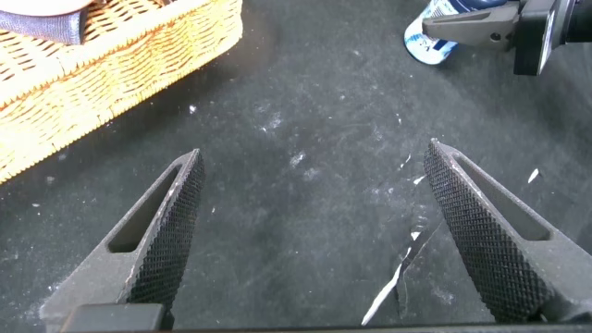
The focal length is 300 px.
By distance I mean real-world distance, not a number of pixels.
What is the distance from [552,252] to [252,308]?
171 mm

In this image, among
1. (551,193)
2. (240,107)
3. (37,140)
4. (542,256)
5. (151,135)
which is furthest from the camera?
(551,193)

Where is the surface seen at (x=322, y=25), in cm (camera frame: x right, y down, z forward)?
(3.0, -13.3, 28.2)

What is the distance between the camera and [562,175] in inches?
11.60

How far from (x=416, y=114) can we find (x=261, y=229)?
0.18m

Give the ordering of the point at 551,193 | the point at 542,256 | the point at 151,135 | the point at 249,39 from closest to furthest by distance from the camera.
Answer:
the point at 542,256
the point at 151,135
the point at 249,39
the point at 551,193

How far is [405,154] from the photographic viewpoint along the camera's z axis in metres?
0.26

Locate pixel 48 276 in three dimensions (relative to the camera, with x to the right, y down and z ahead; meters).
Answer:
(-0.144, 0.066, 0.176)

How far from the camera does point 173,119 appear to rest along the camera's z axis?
0.730 feet

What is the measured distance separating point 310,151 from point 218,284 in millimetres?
118

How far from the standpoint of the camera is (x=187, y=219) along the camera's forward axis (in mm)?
97

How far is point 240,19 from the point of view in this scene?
0.864 feet

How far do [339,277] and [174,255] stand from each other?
0.511 feet

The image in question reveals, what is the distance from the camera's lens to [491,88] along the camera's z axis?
310 millimetres

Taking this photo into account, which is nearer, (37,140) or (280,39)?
(37,140)

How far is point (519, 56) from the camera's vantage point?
21.4 centimetres

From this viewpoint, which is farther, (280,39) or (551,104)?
(551,104)

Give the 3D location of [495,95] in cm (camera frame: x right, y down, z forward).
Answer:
(21.3, -7.2, 30.7)

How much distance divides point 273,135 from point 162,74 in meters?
0.09

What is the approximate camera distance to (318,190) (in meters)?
0.23

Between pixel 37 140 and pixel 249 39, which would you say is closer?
pixel 37 140

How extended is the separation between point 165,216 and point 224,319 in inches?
5.43

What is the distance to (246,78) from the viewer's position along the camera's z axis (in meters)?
0.25
